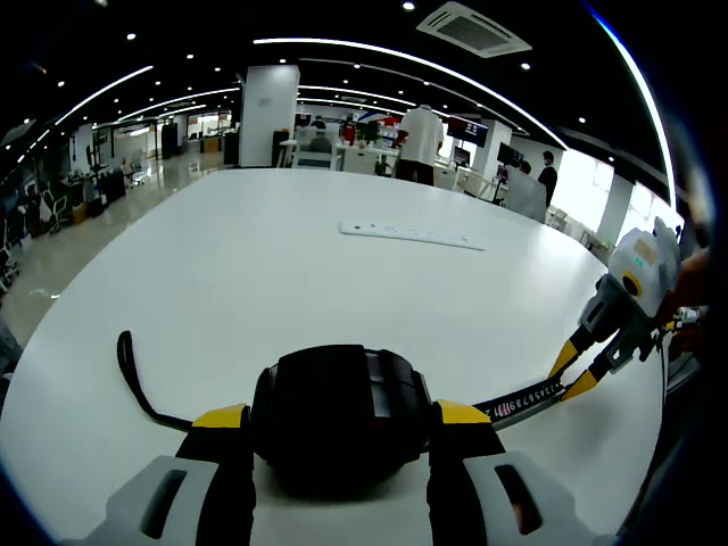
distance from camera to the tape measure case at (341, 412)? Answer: ~0.07 metres
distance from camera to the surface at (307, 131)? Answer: ~2.46 metres
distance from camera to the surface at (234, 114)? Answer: ~4.36 metres
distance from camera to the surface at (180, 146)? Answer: ~4.23 metres
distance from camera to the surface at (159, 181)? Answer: ~3.42 metres
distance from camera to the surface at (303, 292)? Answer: ~0.25 metres
